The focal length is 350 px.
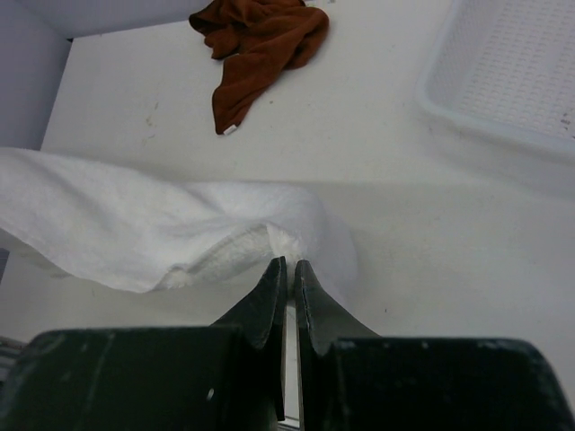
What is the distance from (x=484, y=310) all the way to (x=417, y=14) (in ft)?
1.537

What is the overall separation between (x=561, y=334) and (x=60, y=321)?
2.632 ft

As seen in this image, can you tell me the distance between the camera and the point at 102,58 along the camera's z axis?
80.2 cm

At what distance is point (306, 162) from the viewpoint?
573 millimetres

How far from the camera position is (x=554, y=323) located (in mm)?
419

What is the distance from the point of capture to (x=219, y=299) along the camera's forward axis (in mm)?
565

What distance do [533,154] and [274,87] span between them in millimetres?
418

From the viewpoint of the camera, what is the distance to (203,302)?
57.3cm

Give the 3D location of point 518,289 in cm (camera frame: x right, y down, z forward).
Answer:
(28.1, 8.6, 43.9)

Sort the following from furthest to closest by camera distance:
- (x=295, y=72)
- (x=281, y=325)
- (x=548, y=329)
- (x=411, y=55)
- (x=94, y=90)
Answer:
1. (x=94, y=90)
2. (x=295, y=72)
3. (x=411, y=55)
4. (x=548, y=329)
5. (x=281, y=325)

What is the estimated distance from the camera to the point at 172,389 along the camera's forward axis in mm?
30

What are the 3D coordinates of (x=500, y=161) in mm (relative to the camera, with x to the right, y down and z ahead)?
(282, -82, 479)

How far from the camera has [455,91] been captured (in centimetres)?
51.2

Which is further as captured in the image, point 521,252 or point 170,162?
point 170,162

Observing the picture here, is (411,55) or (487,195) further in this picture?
(411,55)

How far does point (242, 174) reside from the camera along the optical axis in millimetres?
607

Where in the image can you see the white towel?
[135, 229]

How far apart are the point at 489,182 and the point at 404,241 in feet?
0.455
